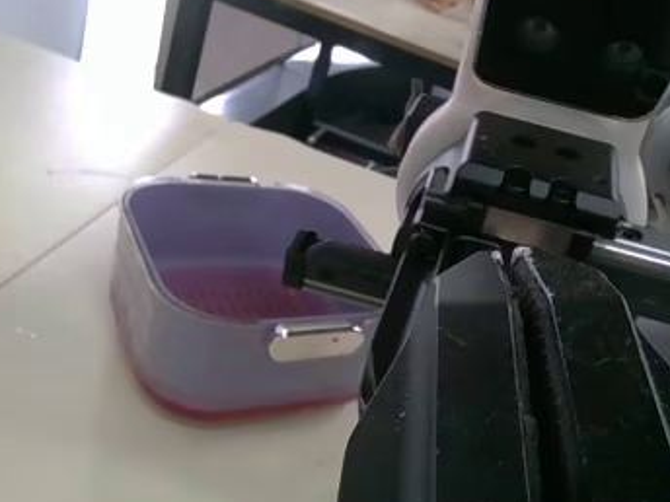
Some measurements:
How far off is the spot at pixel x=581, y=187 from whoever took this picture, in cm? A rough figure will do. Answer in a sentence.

I'd estimate 15 cm.

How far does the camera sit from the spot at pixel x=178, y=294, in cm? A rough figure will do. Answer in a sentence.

That's 48 cm.

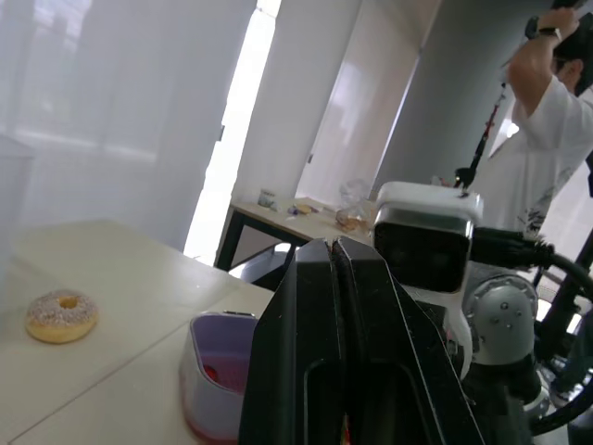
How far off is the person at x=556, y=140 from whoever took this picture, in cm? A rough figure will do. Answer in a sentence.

I'd estimate 96 cm.

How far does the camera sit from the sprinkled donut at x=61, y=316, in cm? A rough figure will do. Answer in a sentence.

That's 43 cm.

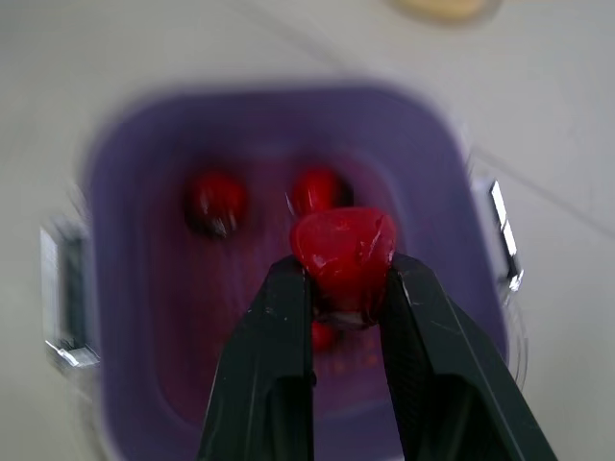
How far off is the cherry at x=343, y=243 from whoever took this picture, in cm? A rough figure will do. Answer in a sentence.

I'd estimate 8 cm.

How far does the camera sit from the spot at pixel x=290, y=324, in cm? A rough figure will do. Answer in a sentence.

That's 6 cm.

